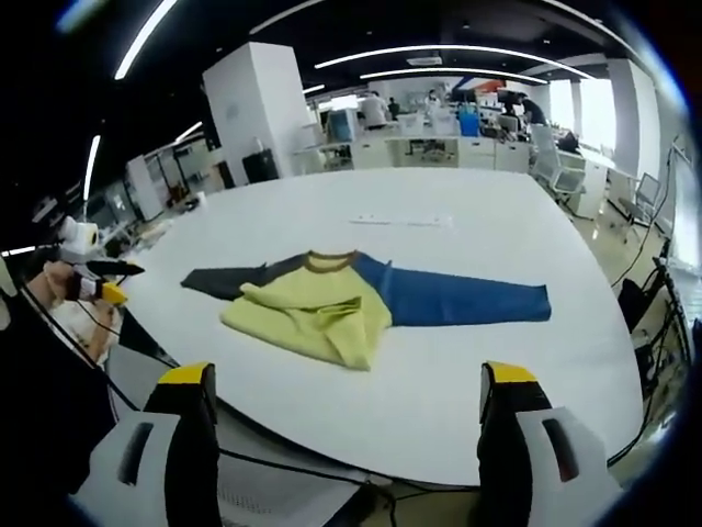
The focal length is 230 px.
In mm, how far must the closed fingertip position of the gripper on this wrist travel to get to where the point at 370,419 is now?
190

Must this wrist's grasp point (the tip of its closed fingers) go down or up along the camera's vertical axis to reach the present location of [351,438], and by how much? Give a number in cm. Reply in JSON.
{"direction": "down", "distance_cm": 16.3}

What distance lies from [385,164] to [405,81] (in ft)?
20.22

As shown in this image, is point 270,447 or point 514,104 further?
point 514,104

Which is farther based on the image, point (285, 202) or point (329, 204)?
point (285, 202)

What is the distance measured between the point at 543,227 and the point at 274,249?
792 millimetres

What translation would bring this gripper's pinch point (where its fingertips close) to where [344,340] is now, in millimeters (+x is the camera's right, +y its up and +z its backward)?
(-14, -62, -218)

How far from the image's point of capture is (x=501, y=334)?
0.30m

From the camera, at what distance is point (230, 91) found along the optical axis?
2.21 meters

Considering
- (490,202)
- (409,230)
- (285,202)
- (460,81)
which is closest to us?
(409,230)

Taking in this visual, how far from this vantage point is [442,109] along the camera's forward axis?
72.52 inches

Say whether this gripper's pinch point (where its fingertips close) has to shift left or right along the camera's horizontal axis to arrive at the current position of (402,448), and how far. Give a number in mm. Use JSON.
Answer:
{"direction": "right", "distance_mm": 55}

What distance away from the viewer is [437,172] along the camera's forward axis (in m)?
0.95

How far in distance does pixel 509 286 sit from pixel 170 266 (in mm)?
1095

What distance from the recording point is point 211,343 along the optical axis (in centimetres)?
40.2

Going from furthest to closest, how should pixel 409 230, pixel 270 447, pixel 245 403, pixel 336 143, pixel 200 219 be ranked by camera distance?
1. pixel 336 143
2. pixel 200 219
3. pixel 409 230
4. pixel 245 403
5. pixel 270 447

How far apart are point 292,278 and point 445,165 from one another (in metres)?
4.11

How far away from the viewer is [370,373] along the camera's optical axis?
0.31 meters

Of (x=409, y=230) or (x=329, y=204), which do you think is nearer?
(x=409, y=230)

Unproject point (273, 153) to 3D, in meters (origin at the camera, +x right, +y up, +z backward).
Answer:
(-0.950, 1.455, -2.681)

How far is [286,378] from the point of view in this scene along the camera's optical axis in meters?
0.32

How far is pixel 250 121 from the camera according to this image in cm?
245.8

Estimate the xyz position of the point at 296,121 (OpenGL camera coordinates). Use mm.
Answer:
(-723, 2082, -2861)

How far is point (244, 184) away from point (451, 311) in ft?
11.58

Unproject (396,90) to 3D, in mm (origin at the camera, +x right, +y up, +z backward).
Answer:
(1660, 5795, -6018)

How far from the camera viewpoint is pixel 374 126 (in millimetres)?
3712

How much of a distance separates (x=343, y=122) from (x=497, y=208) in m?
2.14
